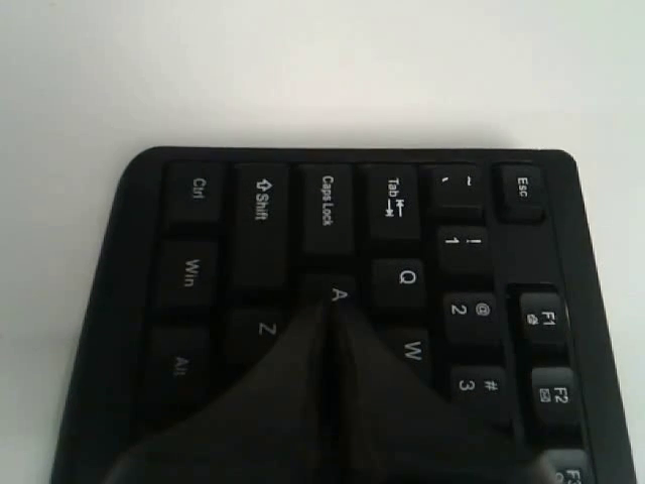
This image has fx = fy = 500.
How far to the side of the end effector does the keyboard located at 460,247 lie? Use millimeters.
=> 36 millimeters right, more or less.
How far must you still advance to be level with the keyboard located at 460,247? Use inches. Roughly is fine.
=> That'd be 1 inch.
